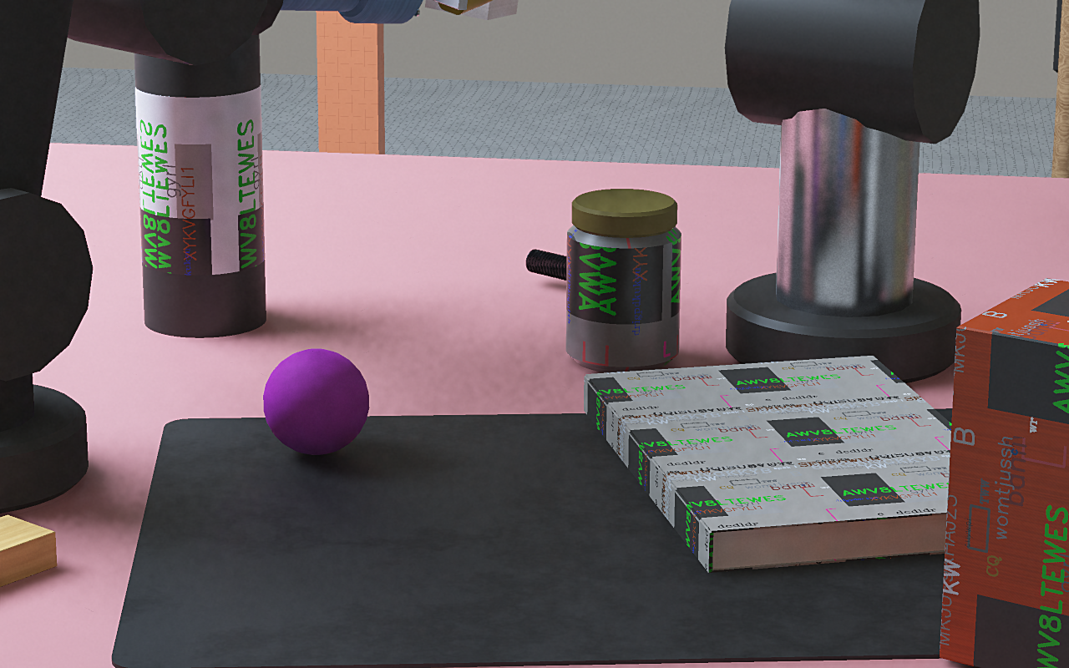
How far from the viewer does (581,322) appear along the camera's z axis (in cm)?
160.6

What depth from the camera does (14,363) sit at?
54.11 inches

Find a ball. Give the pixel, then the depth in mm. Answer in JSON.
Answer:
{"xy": [316, 402], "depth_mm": 1431}

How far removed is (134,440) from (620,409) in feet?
0.87

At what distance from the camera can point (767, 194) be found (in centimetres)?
202.8

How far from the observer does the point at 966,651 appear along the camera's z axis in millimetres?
1201

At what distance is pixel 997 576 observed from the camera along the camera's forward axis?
3.881 feet

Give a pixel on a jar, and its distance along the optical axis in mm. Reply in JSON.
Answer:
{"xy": [623, 280], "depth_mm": 1587}

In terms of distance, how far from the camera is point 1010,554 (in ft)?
3.86

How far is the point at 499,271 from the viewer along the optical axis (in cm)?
182.2

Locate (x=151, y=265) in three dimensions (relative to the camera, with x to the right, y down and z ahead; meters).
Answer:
(-0.235, -0.042, 1.674)

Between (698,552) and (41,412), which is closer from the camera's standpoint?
(698,552)

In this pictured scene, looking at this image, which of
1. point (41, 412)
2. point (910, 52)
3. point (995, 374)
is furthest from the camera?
point (910, 52)

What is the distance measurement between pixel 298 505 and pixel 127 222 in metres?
0.60

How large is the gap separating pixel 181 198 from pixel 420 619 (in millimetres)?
480

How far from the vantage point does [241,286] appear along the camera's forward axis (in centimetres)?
167.5

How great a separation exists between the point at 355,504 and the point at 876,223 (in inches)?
14.99

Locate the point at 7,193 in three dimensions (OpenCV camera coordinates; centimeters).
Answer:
(-26.2, -7.0, 135.9)
